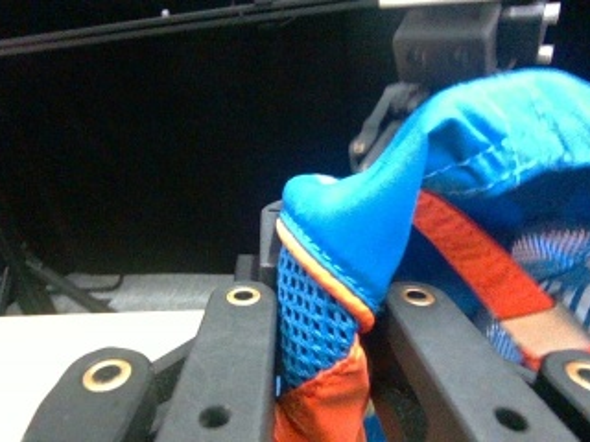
At what distance from the camera does the garment at x=522, y=174 appear (centimetres)? A rough figure will do. Number only.
8

I need the actual distance from the garment at x=522, y=174 to pixel x=522, y=315, not the on-screen one. I need it in centimetres. A rough figure will do. Number only.
4

How much distance separates the camera from pixel x=262, y=89 (centimetres)? A rough figure will do. Number only.
119

What depth does the camera see pixel x=469, y=284 at (centimetres)? A rough figure will do. Number only.
10

What's the 3D distance pixel x=262, y=89 to pixel x=367, y=240 (centimetres)? A rough figure will do. Number only.
119

Which one's further back, pixel x=170, y=238 or pixel x=522, y=315?
pixel x=170, y=238

how much further back is pixel x=224, y=41 compared to pixel x=367, y=240
I need it in centimetres. A rough figure will do. Number only.
107

Find the distance between pixel x=54, y=253 and the camera. I need it in centimetres. A rough figure will do. Number only.
151

